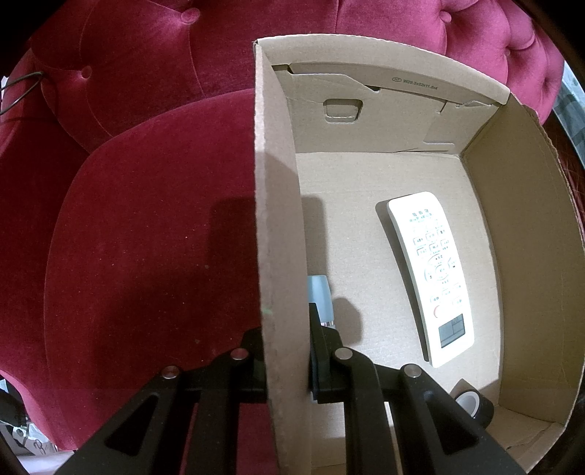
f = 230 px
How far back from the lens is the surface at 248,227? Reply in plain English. From the lens, the surface at 248,227 is about 7.1 inches away.
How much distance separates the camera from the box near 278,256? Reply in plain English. The box near 278,256 lies at roughly 2.5 inches from the camera.
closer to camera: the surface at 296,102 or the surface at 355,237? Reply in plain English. In the comparison between the surface at 296,102 and the surface at 355,237, the closer to the camera is the surface at 296,102.
